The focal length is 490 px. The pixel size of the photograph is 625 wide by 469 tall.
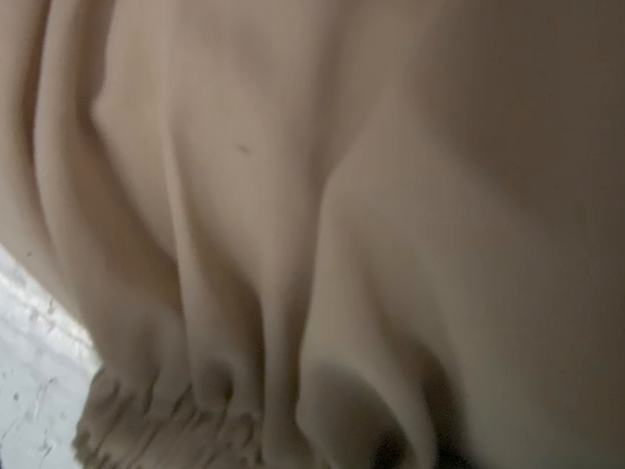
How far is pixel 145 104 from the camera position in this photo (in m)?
0.086

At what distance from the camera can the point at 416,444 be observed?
91 millimetres

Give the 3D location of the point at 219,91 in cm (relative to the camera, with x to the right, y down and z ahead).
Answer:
(-1.7, -2.4, 8.3)

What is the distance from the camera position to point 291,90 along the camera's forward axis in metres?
0.083

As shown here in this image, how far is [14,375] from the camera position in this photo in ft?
0.396

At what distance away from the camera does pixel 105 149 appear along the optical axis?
8.7cm

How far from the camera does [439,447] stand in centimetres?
9.4

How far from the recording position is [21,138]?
8.3cm

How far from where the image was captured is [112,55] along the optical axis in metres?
0.085

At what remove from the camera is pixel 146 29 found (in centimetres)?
8.3
